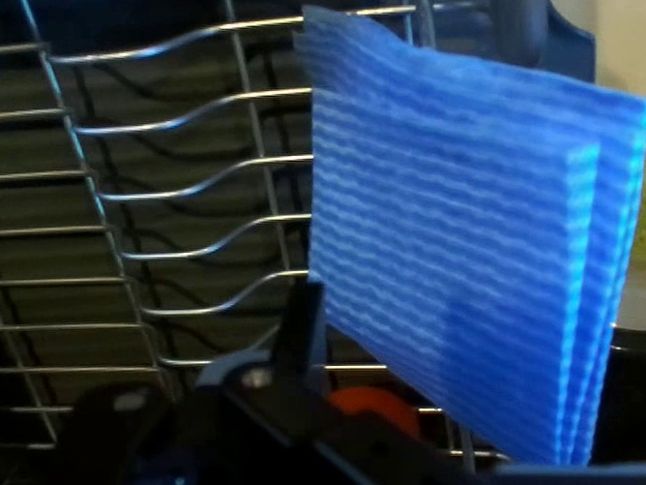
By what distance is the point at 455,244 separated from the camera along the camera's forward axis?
0.756 ft

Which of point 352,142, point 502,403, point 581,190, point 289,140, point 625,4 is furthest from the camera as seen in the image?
point 625,4

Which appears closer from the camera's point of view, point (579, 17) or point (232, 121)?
point (232, 121)

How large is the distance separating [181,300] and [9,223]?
9.9 centimetres

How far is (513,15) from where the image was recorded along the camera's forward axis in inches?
7.66

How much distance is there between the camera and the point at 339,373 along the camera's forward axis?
0.384 metres

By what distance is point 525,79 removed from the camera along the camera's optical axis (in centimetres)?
19.5

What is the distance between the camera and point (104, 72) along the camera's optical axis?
336 millimetres

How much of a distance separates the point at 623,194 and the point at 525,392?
0.254ft

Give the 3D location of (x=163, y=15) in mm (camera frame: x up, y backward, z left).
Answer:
(98, -311, 68)

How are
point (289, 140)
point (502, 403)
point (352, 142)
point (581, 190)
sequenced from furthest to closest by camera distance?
point (289, 140) → point (352, 142) → point (502, 403) → point (581, 190)

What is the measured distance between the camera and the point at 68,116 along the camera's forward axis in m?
0.342

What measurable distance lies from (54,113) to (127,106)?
0.033 meters

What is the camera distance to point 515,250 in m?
0.209

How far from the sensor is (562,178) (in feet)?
0.610

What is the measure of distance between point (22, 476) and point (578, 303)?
396 mm

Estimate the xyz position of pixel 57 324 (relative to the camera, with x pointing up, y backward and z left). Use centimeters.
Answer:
(-4.7, -41.8, 15.0)

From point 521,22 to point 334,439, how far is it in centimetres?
13.9

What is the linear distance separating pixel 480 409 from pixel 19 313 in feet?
0.939

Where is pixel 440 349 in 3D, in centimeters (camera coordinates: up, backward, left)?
(-3.8, -25.2, -4.2)

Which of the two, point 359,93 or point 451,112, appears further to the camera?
point 359,93

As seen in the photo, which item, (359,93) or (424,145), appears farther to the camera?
(359,93)

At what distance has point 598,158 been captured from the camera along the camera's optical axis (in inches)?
7.09
